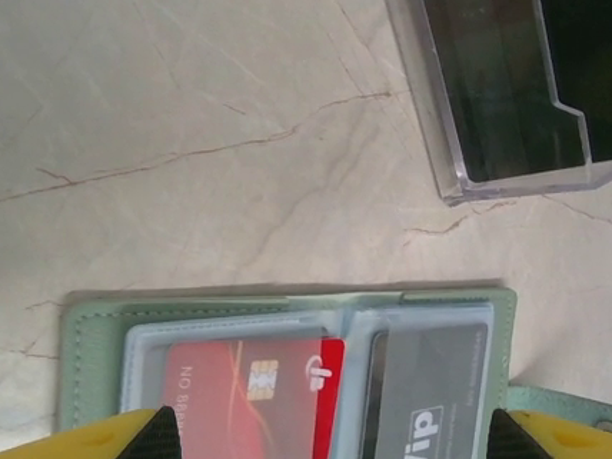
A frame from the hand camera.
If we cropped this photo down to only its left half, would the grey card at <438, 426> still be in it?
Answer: no
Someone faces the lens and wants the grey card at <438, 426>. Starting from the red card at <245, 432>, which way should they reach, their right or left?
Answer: left
